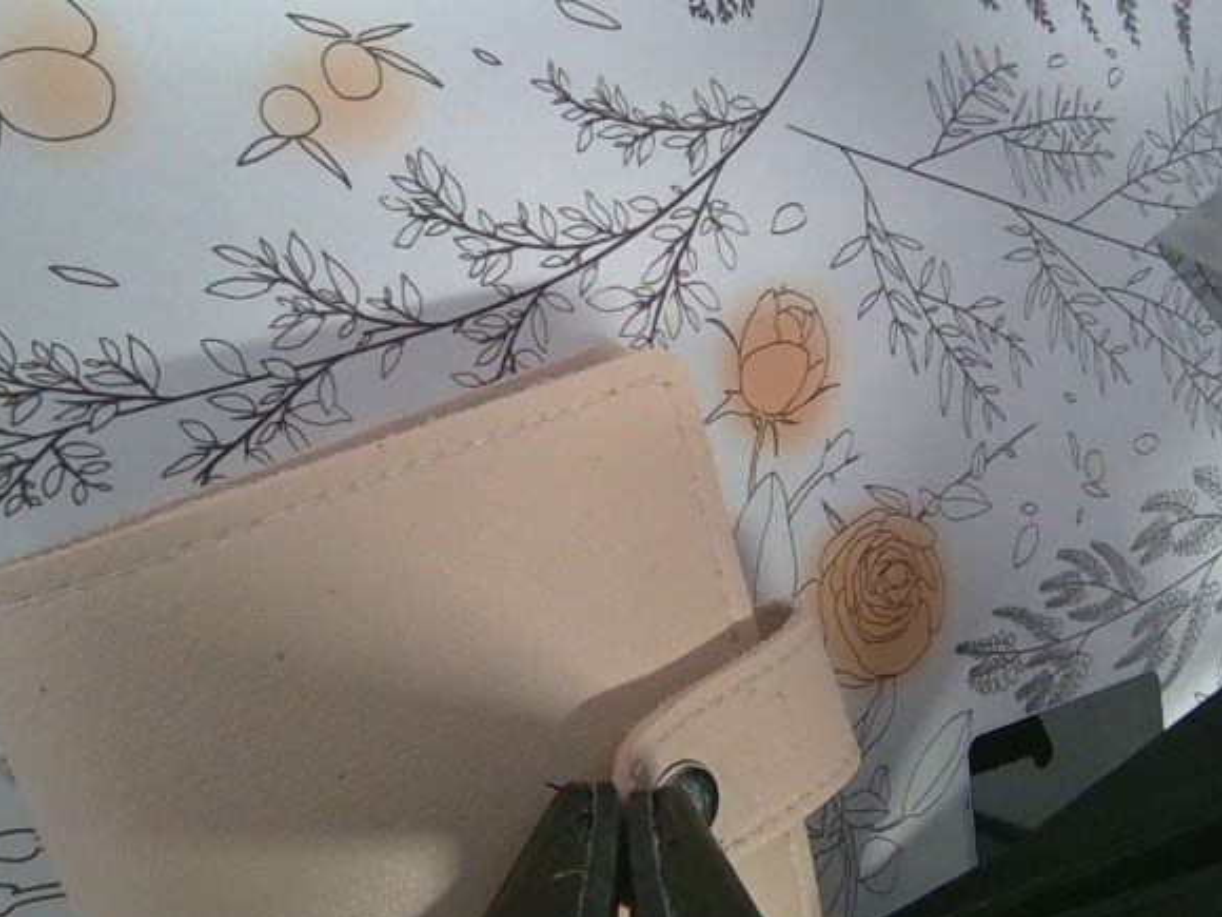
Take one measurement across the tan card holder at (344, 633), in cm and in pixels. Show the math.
Actual span: about 8.3 cm
Opposite edges: (70, 892), (819, 620)
Span in the image = sqrt((819 - 70)^2 + (892 - 620)^2) = 797 px
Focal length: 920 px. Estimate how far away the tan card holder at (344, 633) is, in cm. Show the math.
Depth = focal length * actual span / span in the image = 920 * 8.3 / 797 = 9.6 cm
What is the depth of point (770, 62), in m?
0.130
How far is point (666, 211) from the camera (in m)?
0.122
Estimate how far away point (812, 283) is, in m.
0.134
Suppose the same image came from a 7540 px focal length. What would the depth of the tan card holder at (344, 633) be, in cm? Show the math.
Depth = focal length * actual span / span in the image = 7540 * 8.3 / 797 = 78.5 cm
